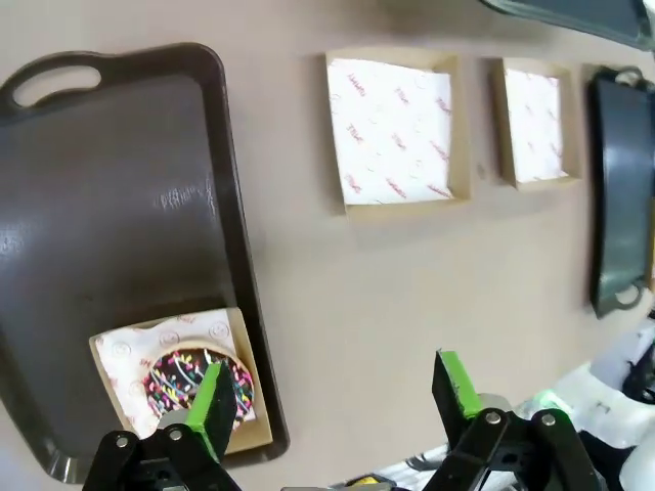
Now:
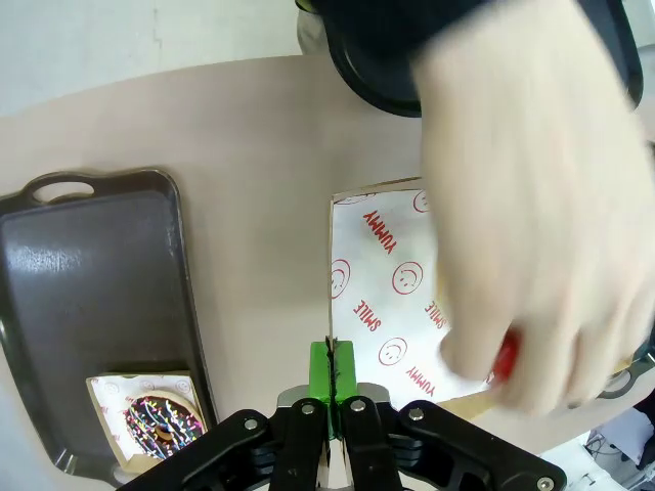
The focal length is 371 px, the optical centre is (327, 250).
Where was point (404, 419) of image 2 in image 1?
on the gripper
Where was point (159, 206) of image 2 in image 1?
[191, 96]
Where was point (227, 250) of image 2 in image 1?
[276, 146]
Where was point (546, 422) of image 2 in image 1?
[576, 340]
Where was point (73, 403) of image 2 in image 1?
[65, 384]
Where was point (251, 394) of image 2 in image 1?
[304, 330]
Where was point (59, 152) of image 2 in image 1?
[53, 45]
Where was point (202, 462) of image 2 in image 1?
on the gripper
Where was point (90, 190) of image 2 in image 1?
[95, 80]
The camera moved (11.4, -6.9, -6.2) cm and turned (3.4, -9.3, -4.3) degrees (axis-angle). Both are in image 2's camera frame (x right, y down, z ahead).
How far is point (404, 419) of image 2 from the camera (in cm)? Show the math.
In image 1: it moves with the camera, so can't triangulate
Depth by eye ~ 10.1 cm
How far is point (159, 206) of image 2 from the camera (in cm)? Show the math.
In image 1: (191, 96)
Lens distortion: too large to triangulate
Depth by eye ~ 35.0 cm
